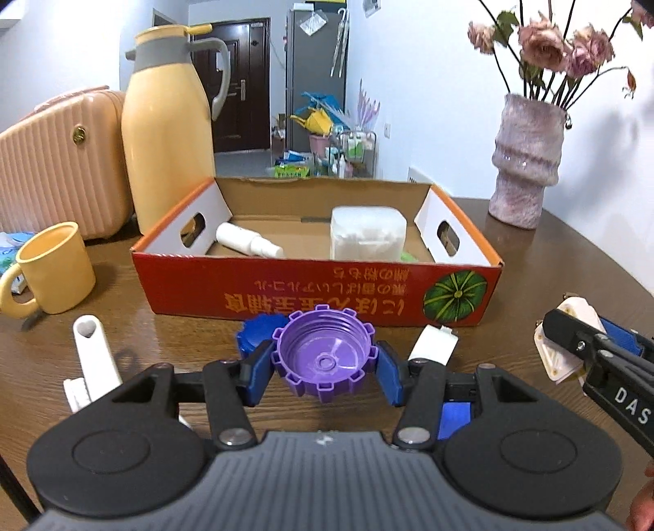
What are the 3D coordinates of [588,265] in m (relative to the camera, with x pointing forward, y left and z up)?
(0.394, -0.469, 0.013)

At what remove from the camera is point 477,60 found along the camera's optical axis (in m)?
0.78

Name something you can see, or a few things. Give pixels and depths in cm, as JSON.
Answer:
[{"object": "red cardboard box", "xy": [319, 292], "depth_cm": 25.2}, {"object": "blue toothed cap", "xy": [255, 331], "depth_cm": 24.4}, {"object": "adapter", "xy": [557, 359], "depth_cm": 14.2}, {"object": "white spray bottle", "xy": [249, 241], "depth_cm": 35.6}, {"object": "yellow thermos jug", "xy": [165, 131], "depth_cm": 34.0}, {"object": "purple toothed cap", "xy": [325, 353], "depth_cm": 14.9}]

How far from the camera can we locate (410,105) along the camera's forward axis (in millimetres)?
1365

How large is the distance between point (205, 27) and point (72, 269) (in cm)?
37.1

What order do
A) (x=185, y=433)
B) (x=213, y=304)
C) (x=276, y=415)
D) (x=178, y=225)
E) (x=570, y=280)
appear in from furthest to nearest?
(x=570, y=280)
(x=178, y=225)
(x=213, y=304)
(x=276, y=415)
(x=185, y=433)

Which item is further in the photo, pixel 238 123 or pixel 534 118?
pixel 238 123

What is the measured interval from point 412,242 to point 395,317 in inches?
7.16

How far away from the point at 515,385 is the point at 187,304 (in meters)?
0.27

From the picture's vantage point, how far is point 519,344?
0.25 metres

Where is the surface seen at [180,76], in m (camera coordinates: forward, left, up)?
(0.323, 0.201, 0.271)

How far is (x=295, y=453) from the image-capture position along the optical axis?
0.05 m

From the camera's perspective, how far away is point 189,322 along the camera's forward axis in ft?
0.89

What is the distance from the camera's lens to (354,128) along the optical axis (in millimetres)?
2238

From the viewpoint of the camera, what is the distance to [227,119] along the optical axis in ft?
13.17

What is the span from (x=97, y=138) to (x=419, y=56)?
1439 mm

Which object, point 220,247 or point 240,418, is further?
point 220,247

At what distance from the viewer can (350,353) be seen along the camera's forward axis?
14.9cm
